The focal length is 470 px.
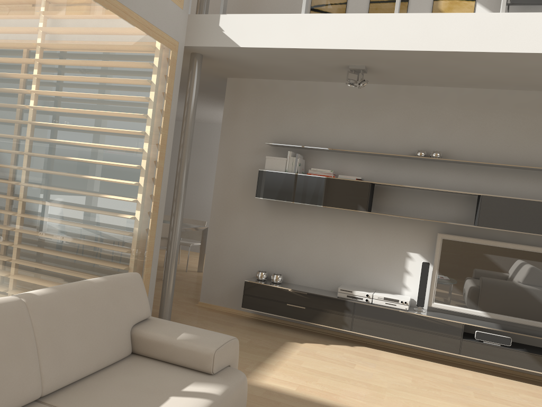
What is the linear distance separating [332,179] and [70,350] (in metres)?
3.17

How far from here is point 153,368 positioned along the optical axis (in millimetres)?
2483

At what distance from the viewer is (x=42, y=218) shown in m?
3.09

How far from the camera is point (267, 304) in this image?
16.3ft

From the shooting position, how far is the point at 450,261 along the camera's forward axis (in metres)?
4.59

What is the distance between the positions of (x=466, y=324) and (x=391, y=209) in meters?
1.33

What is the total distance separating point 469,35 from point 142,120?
107 inches

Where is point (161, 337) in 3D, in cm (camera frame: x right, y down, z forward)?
(-60, 74, 258)

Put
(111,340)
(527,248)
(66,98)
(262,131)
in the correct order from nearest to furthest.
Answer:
(111,340), (66,98), (527,248), (262,131)

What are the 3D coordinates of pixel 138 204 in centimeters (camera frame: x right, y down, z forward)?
(-115, 1, 408)

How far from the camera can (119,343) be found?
8.20 feet

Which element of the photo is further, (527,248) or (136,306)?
(527,248)

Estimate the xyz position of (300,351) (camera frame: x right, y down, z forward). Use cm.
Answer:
(27, 137, 438)

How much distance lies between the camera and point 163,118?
4.27 metres

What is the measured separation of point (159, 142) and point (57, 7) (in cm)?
148

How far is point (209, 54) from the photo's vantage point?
182 inches

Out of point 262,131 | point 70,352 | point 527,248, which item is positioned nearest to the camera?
point 70,352

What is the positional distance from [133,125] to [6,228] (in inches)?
54.5

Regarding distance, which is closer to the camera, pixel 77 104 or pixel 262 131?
pixel 77 104

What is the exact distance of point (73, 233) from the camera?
3383 mm

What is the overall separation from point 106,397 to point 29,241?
138 cm

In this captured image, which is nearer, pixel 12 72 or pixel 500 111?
pixel 12 72

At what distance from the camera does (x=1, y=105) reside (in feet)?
8.86
